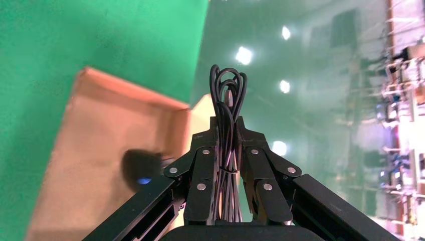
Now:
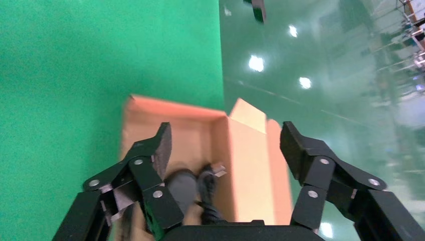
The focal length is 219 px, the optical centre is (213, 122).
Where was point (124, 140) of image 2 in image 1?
[68, 113]
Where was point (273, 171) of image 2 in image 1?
hidden
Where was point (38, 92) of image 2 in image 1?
out of view
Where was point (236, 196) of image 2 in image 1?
hidden
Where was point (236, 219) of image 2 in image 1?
hidden
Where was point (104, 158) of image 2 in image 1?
[40, 129]
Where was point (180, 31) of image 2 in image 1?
[161, 7]
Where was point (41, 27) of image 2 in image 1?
out of view
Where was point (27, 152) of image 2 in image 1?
out of view
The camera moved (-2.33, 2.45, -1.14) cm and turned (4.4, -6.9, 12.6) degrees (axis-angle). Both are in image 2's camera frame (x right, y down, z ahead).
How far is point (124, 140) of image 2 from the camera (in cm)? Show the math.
Same point in image 1: (68, 113)
Lens distortion: small
Corrected for the turn = (68, 113) rotated by (-4.4, 6.9, -12.6) degrees = (106, 157)
Shift in x = 106 - 124 = -18 px
Pixels from centre = 106 - 213 = -107 px
Depth = (focal length × move right - pixels from centre × move ahead) / shift = (219 × (-2.33) - (-107) × (-1.14)) / (-18) = (-510.27 - 121.98) / (-18) = -632.25 / (-18) = 35.1 cm
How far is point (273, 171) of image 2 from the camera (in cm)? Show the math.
Same point in image 1: hidden, so can't triangulate
Estimated depth ≈ 50.0 cm
